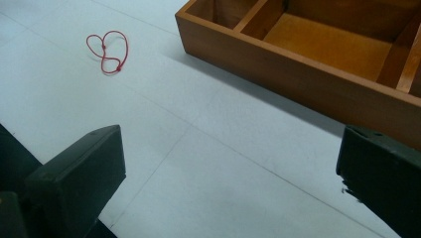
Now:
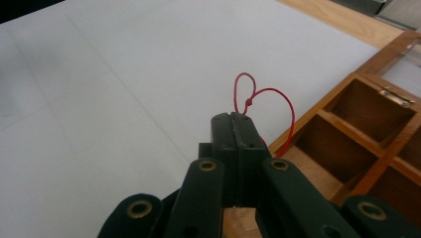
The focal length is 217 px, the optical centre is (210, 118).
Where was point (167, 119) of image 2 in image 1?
[137, 11]
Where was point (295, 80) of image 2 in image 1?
out of view
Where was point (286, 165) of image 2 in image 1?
on the gripper
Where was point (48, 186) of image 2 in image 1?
[51, 74]
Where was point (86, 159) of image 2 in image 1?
[77, 50]
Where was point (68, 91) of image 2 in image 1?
[42, 16]
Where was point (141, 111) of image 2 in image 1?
[113, 12]
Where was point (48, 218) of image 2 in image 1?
[59, 90]
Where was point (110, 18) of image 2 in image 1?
out of view
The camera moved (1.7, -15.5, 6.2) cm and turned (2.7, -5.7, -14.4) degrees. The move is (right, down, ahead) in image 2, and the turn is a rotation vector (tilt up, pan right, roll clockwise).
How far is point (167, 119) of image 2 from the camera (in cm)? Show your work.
Match in image 1: (137, 11)
Lens distortion: small
With the camera's turn undone = (137, 11) rotated by (-2.7, 5.7, 14.4) degrees = (188, 14)
Shift in y = 14 - 119 = -105 px
Pixels from centre = 14 - 118 = -104 px
Depth = (focal length · move down - pixels from centre · move ahead) / shift = (217 · (-15.5) - (-104) · 6.2) / (-105) = (-3363.5 - (-644.8)) / (-105) = -2718.7 / (-105) = 25.9 cm
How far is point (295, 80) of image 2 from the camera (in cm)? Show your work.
Match in image 1: out of view, so can't triangulate
Depth by eye ≈ 27.9 cm
